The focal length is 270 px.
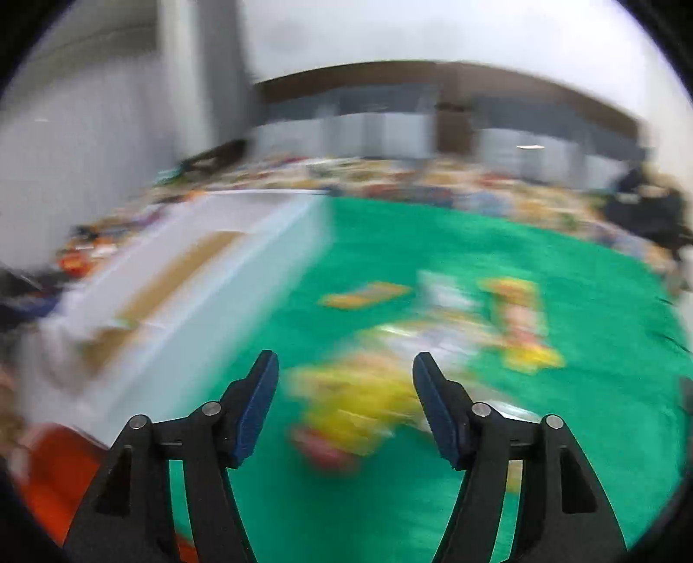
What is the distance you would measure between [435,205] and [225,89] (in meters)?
1.639

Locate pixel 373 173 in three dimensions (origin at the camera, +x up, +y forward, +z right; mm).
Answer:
(483, 1070, 130)

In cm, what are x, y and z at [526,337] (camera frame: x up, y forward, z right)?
(-6.2, 26.5, 22.4)

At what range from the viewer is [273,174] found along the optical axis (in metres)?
1.222

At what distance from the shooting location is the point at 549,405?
210mm

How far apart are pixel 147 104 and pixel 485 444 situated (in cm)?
341.0

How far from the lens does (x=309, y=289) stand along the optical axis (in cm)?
40.7

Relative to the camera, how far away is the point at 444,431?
70 millimetres

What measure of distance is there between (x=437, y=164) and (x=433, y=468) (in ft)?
4.157

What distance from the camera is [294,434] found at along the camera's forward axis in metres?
0.235

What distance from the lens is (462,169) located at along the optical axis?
1.067m

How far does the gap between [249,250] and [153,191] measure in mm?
1393

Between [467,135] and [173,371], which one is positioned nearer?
[173,371]

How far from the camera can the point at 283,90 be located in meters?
1.385

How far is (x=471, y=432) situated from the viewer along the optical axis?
0.213 feet

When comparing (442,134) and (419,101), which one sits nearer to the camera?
(419,101)

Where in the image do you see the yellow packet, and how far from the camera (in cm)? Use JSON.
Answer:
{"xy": [355, 402], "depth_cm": 24.5}

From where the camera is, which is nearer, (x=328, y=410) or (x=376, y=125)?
(x=328, y=410)
